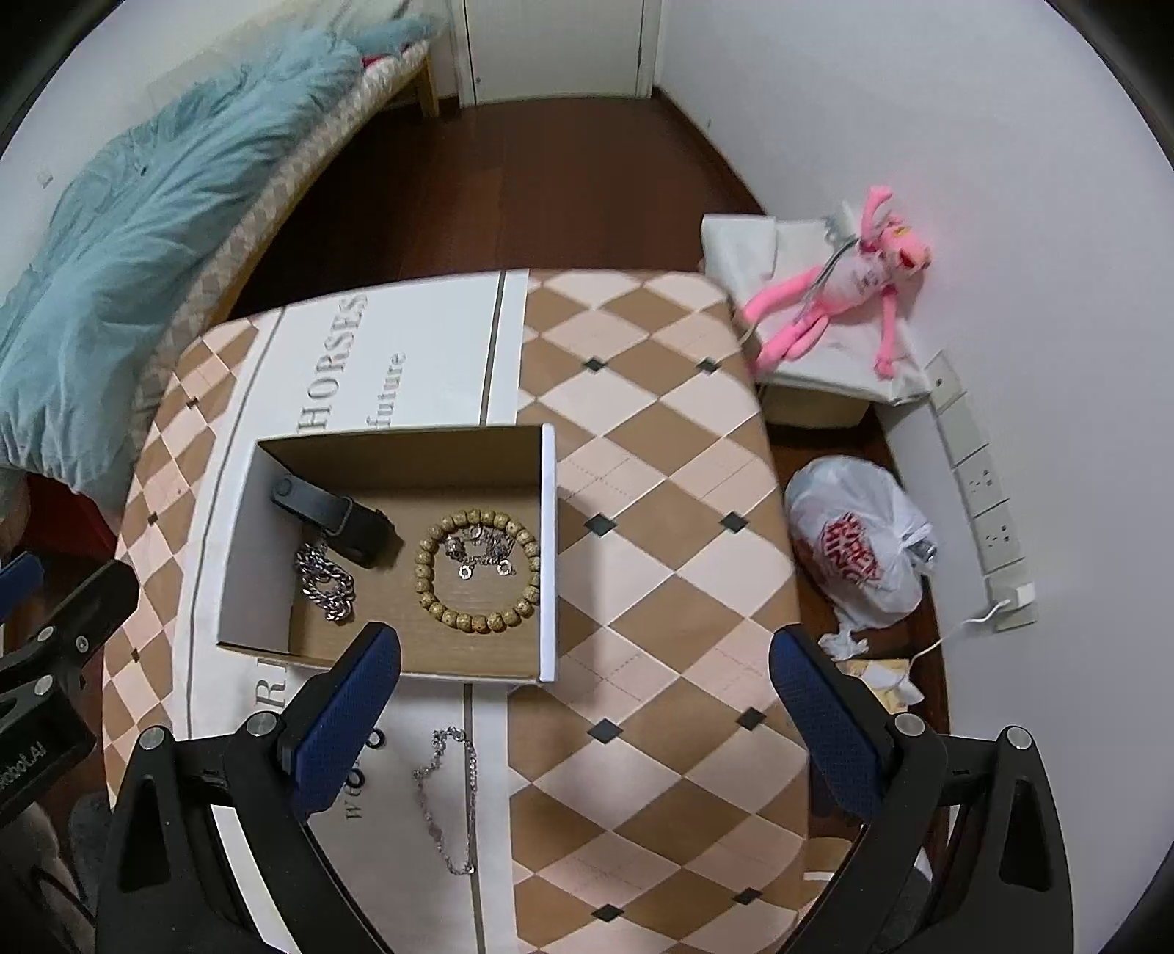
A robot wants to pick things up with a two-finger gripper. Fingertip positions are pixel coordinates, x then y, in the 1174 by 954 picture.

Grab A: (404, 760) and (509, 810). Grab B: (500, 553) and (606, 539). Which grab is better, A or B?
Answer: B

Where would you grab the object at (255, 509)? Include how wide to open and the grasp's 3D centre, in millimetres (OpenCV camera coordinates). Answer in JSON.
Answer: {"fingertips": [[379, 501], [395, 419]], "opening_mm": 52, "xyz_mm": [-111, -23, 239]}

